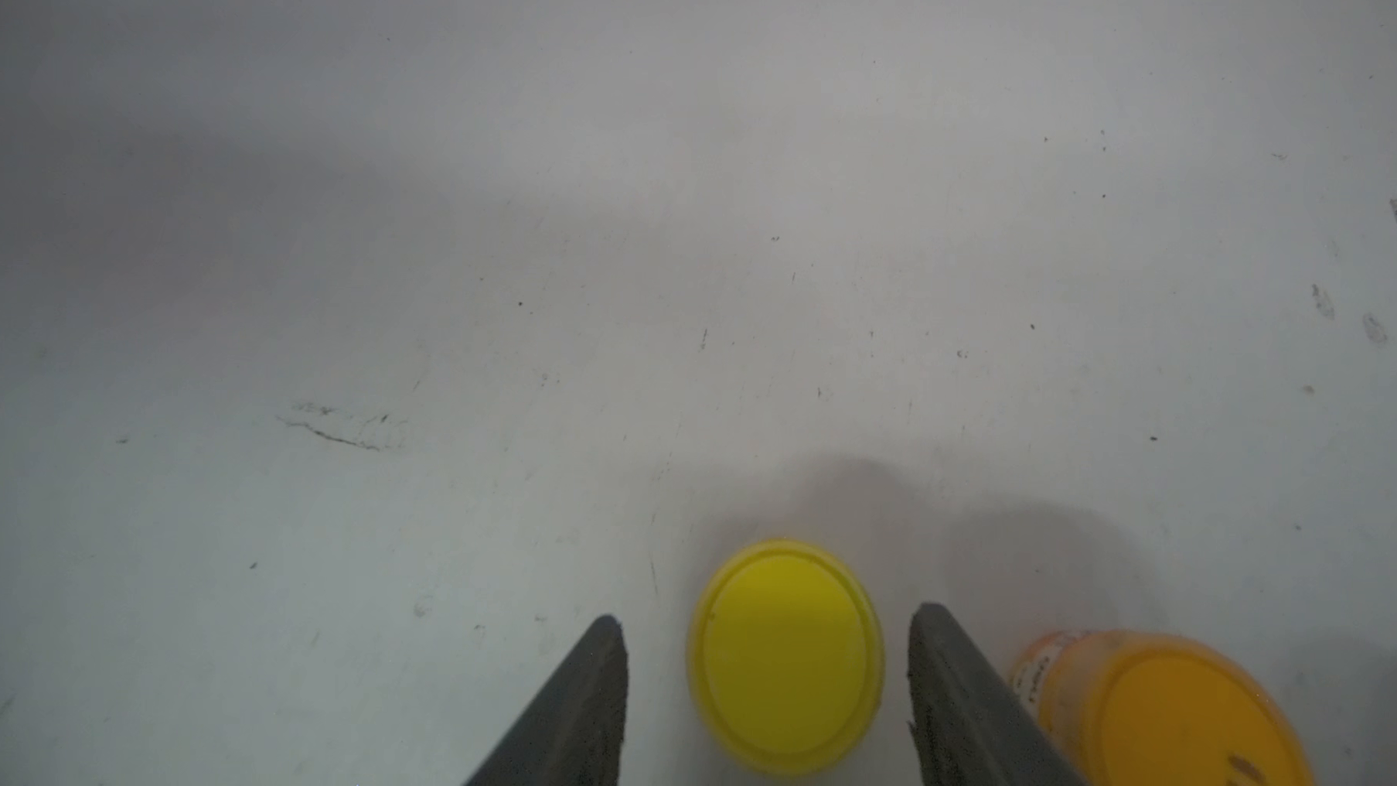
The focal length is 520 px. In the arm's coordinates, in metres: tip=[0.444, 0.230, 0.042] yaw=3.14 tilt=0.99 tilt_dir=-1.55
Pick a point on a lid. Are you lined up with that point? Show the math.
Lid: pixel (786, 652)
Spot straight below the gripper: (759, 640)
Offset right in the picture ≈ 0.005 m
Offset up in the picture ≈ -0.002 m
Picture right, in the arm's axes = (cos(yaw), sin(yaw)) = (cos(3.14), sin(3.14)) = (-1.000, 0.002)
Picture up, in the arm's axes = (-sin(yaw), cos(yaw)) = (-0.002, -1.000)
Move = offset right × picture right + offset up × picture up = 0.005 × (-1.000, 0.002) + (-0.002) × (-0.002, -1.000) = (-0.005, 0.002) m
Target = tip + move = (0.444, 0.230) + (-0.005, 0.002) = (0.439, 0.232) m
Distance to move = √((-0.005)² + 0.002²) = 0.005 m
Lined up (within 0.02 m)? 0.005 < 0.02, so yes
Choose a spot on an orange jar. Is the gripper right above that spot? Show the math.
Orange jar: pixel (1161, 709)
Spot straight below the gripper: (759, 640)
Offset right in the picture ≈ 0.067 m
Offset up in the picture ≈ -0.009 m
Picture right, in the arm's axes = (cos(yaw), sin(yaw)) = (cos(3.14), sin(3.14)) = (-1.000, 0.002)
Picture up, in the arm's axes = (-sin(yaw), cos(yaw)) = (-0.002, -1.000)
Move = offset right × picture right + offset up × picture up = 0.067 × (-1.000, 0.002) + (-0.009) × (-0.002, -1.000) = (-0.067, 0.009) m
Target = tip + move = (0.444, 0.230) + (-0.067, 0.009) = (0.377, 0.239) m
Distance to move = √((-0.067)² + 0.009²) = 0.068 m
Lined up (within 0.02 m)? 0.068 ≥ 0.02, so no
